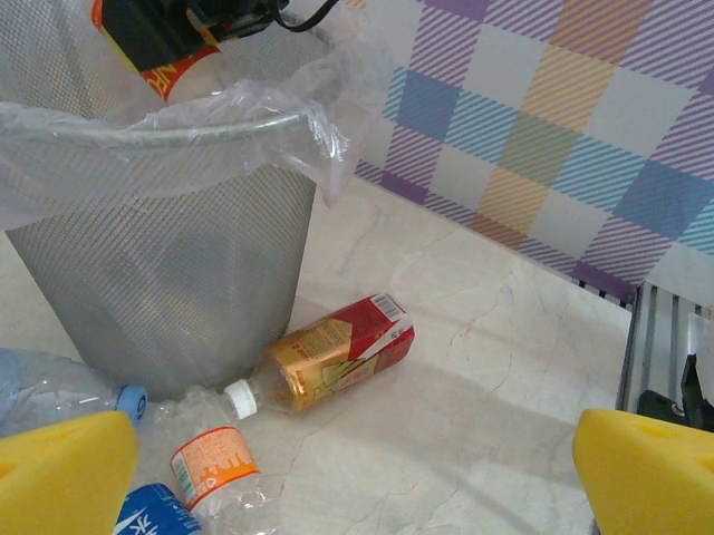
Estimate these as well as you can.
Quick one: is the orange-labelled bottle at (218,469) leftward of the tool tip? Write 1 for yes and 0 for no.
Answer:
1
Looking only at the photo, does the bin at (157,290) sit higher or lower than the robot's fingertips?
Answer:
higher
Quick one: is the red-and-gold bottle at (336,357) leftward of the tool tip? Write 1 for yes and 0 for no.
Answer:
1
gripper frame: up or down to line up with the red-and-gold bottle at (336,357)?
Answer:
down
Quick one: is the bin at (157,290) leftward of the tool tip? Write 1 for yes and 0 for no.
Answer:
1
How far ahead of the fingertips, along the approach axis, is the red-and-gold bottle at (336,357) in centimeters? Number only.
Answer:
24.4
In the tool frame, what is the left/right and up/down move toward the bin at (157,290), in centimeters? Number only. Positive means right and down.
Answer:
(-13.1, 7.0)
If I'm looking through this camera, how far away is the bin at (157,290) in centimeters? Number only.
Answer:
29.5
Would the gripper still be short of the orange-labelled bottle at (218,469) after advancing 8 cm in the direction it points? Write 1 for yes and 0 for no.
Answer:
1
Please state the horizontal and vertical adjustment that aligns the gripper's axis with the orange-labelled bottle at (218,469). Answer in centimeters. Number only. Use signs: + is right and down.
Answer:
(-9.3, 18.8)
